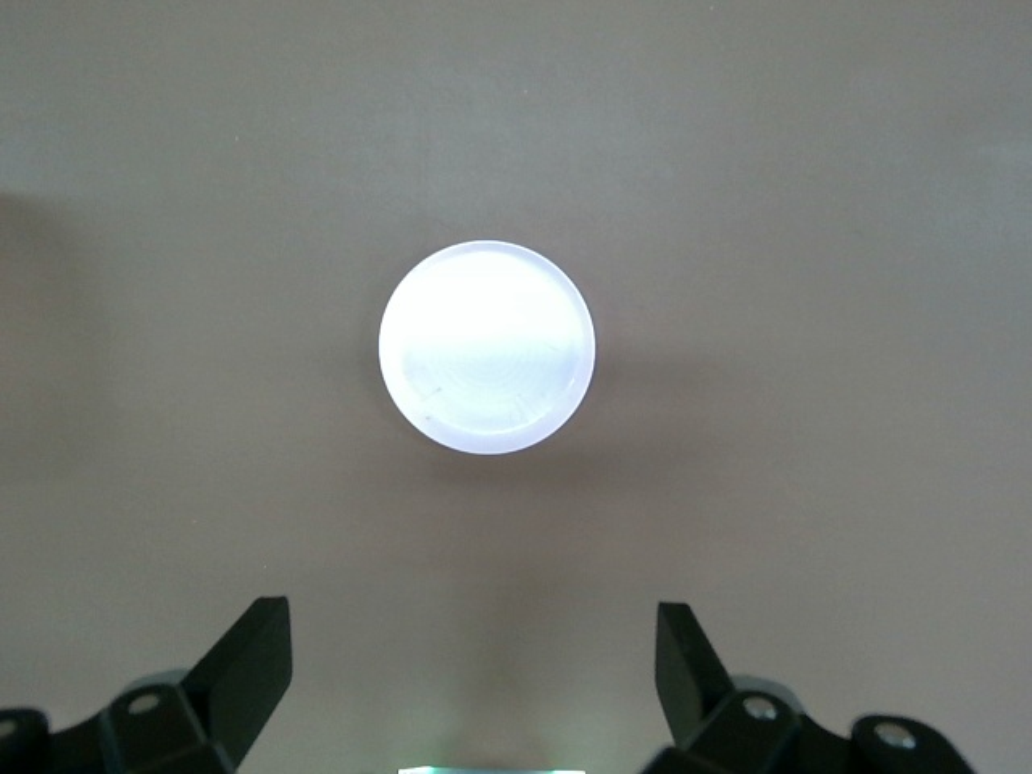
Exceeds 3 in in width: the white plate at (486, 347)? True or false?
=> True.
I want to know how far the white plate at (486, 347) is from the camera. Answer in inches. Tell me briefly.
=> In camera coordinates, the white plate at (486, 347) has a depth of 21.5 in.
